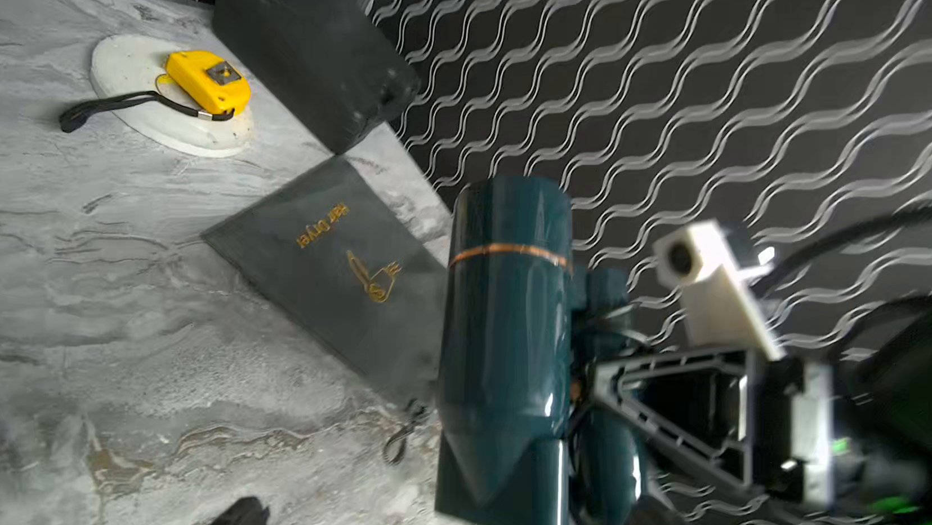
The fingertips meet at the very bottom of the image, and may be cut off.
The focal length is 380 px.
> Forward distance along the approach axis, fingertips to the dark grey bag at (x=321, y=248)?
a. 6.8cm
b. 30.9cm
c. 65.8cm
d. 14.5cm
b
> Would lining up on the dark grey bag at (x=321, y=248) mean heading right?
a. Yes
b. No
b
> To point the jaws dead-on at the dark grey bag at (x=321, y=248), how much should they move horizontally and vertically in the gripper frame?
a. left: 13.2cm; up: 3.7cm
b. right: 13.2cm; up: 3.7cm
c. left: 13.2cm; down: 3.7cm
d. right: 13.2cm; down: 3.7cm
c
